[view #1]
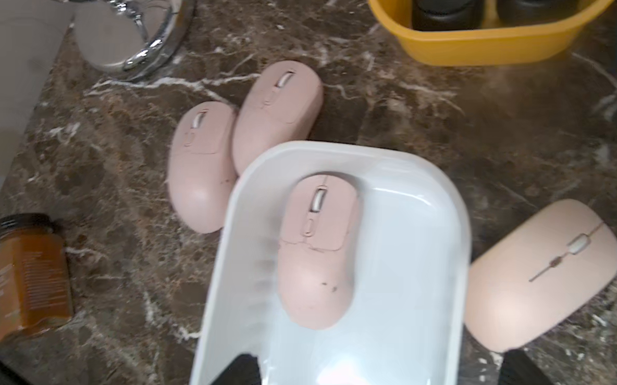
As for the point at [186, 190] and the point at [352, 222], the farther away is the point at [186, 190].
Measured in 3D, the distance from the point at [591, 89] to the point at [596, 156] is 1.8 inches.
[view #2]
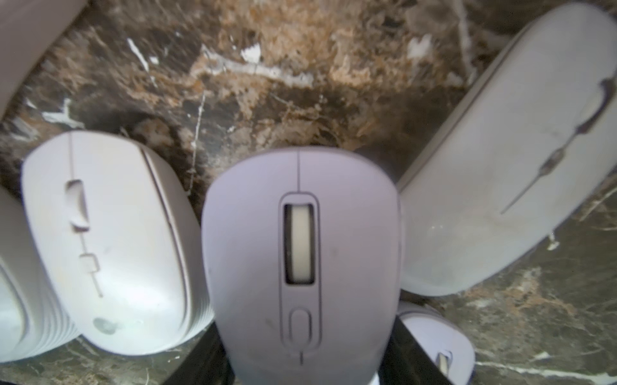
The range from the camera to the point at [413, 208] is 3.1 inches.
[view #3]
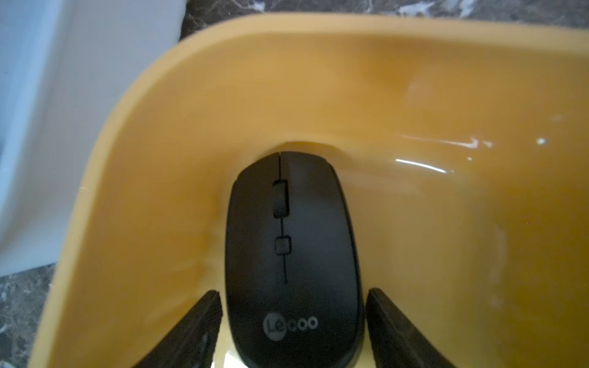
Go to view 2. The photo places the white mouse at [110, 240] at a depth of 3.1 inches.
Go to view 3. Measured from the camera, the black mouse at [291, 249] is 3.1 inches away.
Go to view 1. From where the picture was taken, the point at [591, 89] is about 8.5 inches away.
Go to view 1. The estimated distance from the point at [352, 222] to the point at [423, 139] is 3.3 inches.
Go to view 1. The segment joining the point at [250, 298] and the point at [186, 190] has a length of 4.0 inches.
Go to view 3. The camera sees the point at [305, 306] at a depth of 2.9 inches.
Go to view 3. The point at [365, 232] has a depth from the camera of 4.0 inches.
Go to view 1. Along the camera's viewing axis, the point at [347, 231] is 10.2 inches out.
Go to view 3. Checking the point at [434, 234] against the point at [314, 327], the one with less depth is the point at [314, 327].
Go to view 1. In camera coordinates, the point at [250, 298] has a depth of 11.3 inches.
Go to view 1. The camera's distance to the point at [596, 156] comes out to 8.3 inches.
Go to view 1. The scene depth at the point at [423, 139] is 10.6 inches.
